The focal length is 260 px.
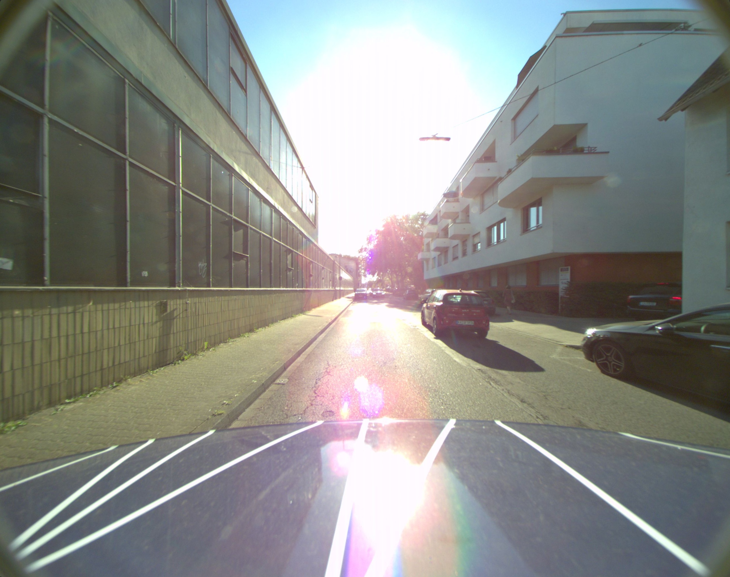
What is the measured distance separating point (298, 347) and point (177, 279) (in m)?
3.14

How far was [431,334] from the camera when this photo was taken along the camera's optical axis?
842cm

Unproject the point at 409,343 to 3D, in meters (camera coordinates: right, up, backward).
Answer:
(1.39, -1.71, -8.38)

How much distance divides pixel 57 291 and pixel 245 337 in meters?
4.71

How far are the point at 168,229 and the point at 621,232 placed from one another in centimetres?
1704

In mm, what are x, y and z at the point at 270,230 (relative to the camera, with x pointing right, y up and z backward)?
(-3626, 2297, -9728)

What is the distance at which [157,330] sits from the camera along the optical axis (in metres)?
4.31

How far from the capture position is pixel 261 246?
29.4 feet

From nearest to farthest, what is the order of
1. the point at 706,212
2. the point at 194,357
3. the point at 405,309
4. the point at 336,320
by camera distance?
the point at 194,357 → the point at 706,212 → the point at 336,320 → the point at 405,309

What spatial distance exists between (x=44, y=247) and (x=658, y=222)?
1935cm

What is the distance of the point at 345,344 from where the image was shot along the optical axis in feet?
25.5

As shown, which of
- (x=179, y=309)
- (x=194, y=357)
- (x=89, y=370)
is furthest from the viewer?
(x=194, y=357)

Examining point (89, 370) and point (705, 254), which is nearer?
point (89, 370)

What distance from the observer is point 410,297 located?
117ft

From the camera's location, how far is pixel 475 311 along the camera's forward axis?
822cm

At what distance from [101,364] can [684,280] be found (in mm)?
12697

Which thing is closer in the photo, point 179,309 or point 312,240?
point 179,309

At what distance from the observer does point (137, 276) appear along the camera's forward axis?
4108 millimetres

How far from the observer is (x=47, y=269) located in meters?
2.91

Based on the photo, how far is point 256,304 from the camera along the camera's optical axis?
8207 millimetres

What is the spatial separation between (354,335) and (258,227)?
491 cm

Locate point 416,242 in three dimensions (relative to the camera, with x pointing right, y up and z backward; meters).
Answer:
(12.24, 11.95, -62.22)

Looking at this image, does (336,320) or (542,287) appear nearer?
(336,320)
